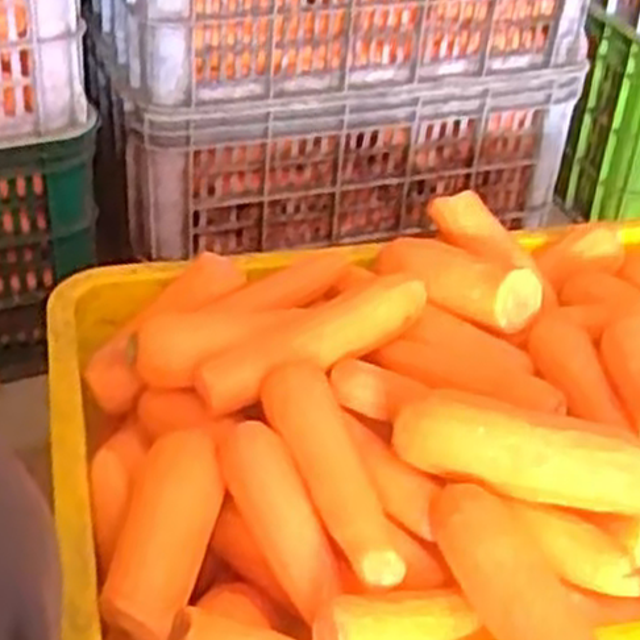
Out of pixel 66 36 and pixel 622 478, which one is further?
pixel 66 36

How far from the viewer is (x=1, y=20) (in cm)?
79.6

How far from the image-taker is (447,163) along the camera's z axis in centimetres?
106.6

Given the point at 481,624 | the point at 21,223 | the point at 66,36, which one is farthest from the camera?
the point at 21,223

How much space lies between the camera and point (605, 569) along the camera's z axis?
50.2cm

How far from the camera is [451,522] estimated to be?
50.1 cm

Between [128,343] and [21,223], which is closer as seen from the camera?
[128,343]

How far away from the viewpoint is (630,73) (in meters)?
1.13

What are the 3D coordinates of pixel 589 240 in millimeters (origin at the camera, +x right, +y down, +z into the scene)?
(188, -56, 720)

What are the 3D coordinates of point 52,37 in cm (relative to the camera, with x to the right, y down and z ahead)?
(-22.0, -23.2, 81.4)

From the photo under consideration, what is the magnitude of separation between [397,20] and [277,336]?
49.2 centimetres

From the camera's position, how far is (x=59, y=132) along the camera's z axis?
2.859 feet

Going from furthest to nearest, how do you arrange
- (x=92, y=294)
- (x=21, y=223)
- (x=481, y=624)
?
(x=21, y=223) → (x=92, y=294) → (x=481, y=624)

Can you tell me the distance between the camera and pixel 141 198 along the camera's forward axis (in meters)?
1.00

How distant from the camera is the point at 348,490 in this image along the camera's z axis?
1.648 feet

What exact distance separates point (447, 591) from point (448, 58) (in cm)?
64.9

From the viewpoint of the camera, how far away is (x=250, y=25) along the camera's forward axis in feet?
2.98

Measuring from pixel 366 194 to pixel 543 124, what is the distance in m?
0.20

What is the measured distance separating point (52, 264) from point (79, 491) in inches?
18.84

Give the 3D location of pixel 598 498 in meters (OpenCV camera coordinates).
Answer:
(0.136, 0.087, 0.510)

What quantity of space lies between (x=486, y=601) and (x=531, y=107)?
26.96 inches

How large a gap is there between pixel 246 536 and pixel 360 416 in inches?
3.90

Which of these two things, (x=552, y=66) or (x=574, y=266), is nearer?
(x=574, y=266)
